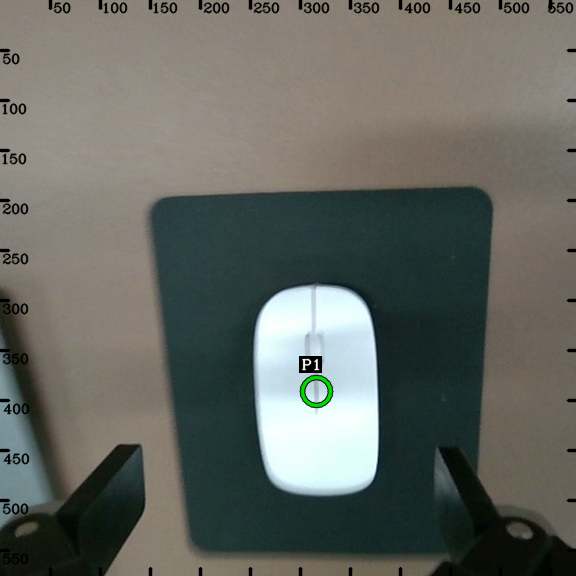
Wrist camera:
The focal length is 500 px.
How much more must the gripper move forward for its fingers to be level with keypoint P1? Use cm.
Around 7.2cm.
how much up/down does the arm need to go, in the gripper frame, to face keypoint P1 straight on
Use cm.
Up 0.6cm.
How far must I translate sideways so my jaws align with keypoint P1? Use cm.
Right 0.9cm.
